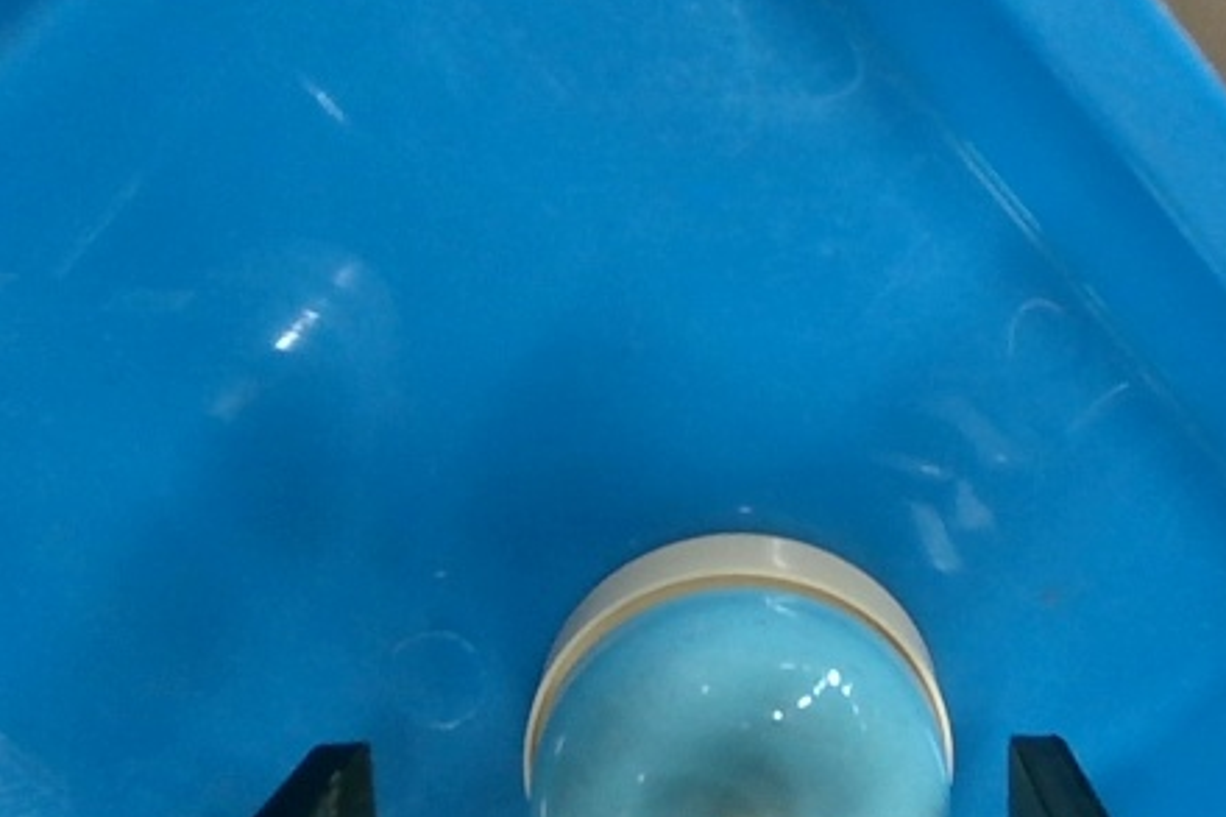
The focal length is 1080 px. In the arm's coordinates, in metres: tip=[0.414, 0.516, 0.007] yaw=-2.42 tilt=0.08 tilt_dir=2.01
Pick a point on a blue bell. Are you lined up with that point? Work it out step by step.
Blue bell: pixel (739, 740)
Spot straight below the gripper: (690, 759)
Gap right in the picture ≈ 0.008 m
Gap up in the picture ≈ 0.017 m
Picture right, in the arm's axes = (cos(yaw), sin(yaw)) = (cos(-2.42), sin(-2.42)) = (-0.751, -0.661)
Picture up, in the arm's axes = (-sin(yaw), cos(yaw)) = (0.661, -0.751)
Move = gap right · picture right + gap up · picture up = 0.008 · (-0.751, -0.661) + 0.017 · (0.661, -0.751) = (0.005, -0.018) m
Goal = tip + move = (0.414, 0.516) + (0.005, -0.018) = (0.419, 0.498) m
Distance to move = √(0.005² + (-0.018)²) = 0.019 m
Lined up (within 0.02 m)? 0.019 < 0.02, so yes
